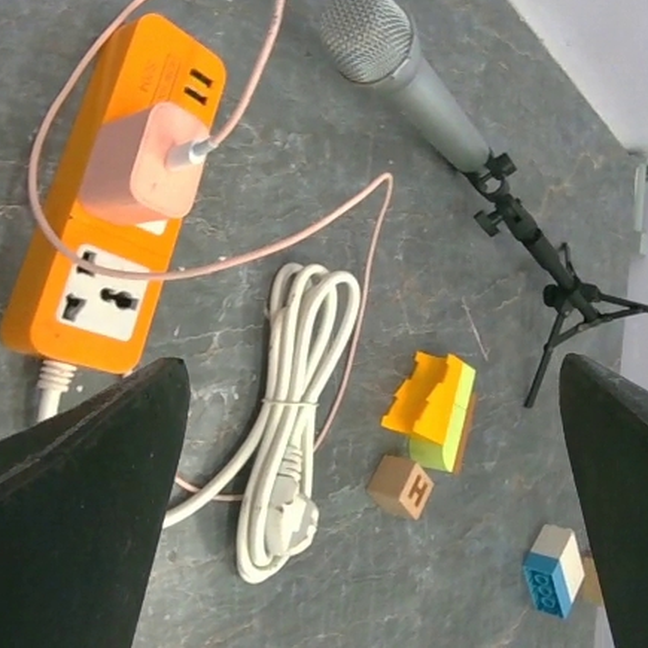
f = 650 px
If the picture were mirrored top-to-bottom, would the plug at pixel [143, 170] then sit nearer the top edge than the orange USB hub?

no

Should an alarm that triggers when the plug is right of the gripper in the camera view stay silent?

yes

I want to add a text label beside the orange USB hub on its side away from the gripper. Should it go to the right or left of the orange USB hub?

left

